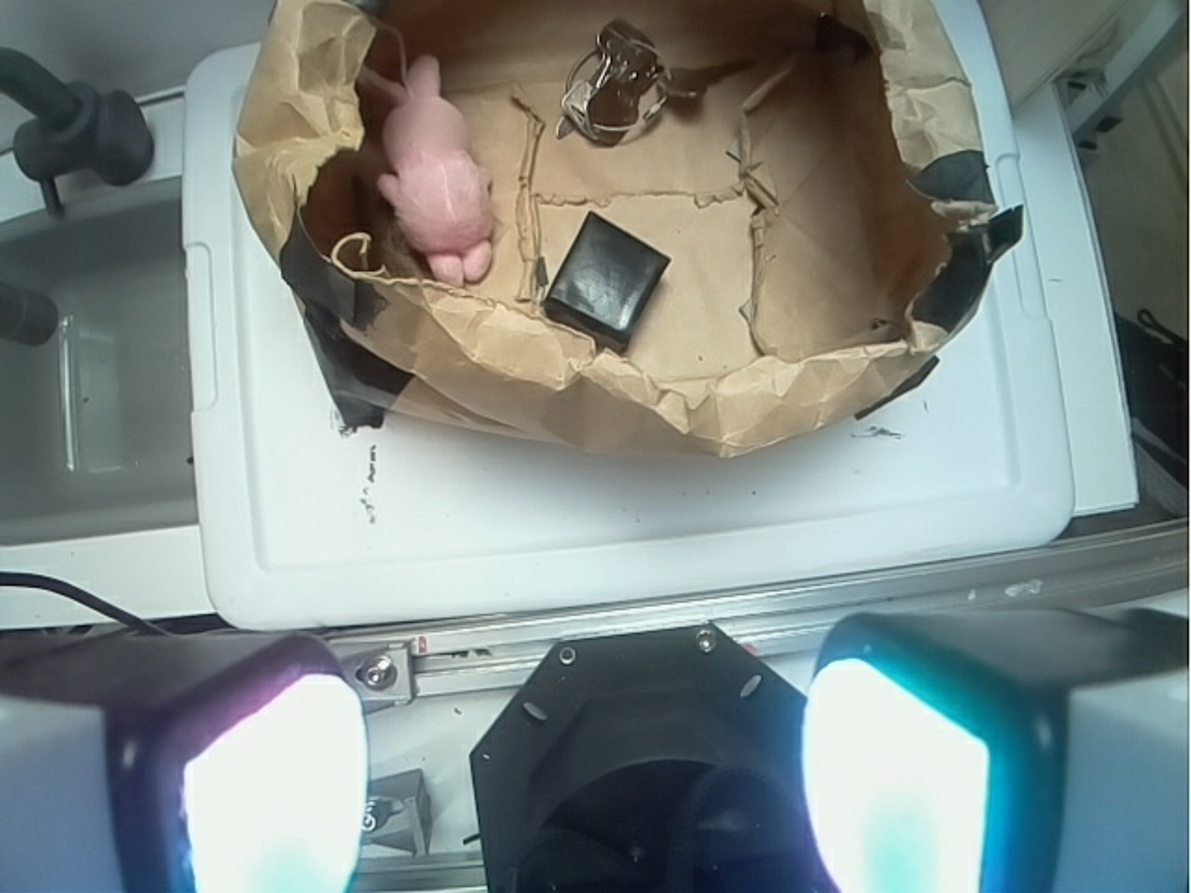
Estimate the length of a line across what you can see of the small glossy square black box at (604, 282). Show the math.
Actual size ≈ 4.1 cm
Edges: (564, 261), (646, 305)
Size in pixels = √((646 - 564)² + (305 - 261)²) = 93 px
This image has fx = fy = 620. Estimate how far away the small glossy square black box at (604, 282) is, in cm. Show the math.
Depth = focal length × actual size / size in pixels = 620 × 4.1 / 93 = 27.3 cm
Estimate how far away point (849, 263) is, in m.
0.285
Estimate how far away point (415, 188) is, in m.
0.258
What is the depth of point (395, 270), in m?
0.282
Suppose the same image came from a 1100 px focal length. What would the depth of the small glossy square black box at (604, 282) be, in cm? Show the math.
Depth = focal length × actual size / size in pixels = 1100 × 4.1 / 93 = 48.5 cm
